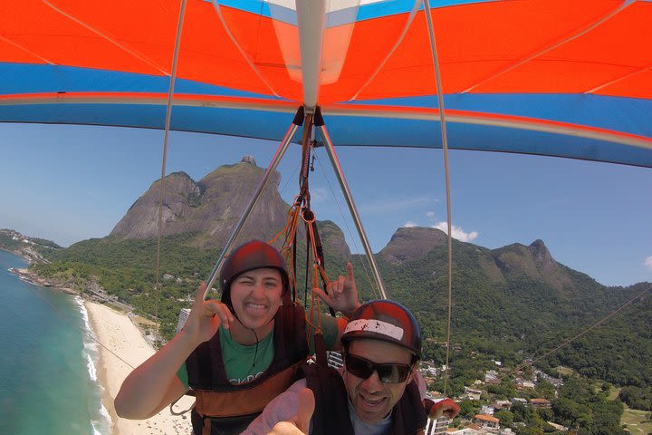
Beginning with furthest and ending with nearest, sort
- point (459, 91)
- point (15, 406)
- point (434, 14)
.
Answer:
point (15, 406)
point (459, 91)
point (434, 14)

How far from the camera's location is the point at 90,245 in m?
69.2

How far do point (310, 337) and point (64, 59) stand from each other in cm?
266

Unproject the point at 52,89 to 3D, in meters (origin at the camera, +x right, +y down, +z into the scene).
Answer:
(-2.20, -1.03, 3.16)

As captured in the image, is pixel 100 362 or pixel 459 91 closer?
pixel 459 91

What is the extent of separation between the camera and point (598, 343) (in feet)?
86.4

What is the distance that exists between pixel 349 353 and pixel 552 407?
29334 mm

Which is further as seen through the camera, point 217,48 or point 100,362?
point 100,362

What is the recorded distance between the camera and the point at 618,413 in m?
24.5

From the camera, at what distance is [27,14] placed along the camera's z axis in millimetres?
2098

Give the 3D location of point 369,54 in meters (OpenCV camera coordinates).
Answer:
(0.25, -0.92, 2.23)

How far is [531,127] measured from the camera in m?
2.66

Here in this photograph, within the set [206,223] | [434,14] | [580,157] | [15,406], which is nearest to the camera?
[434,14]

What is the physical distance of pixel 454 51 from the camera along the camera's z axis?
2229mm

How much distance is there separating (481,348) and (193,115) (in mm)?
27439

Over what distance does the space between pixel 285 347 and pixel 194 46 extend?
1896mm

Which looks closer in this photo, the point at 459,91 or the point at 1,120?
the point at 459,91

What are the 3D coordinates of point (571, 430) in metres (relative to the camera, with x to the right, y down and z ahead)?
(14.72, 12.71, 23.52)

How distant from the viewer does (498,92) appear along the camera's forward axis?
2885 millimetres

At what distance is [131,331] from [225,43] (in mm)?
39391

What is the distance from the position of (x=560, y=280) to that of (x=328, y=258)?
3255cm

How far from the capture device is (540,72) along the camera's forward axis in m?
2.35

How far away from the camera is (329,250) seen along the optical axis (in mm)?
29750
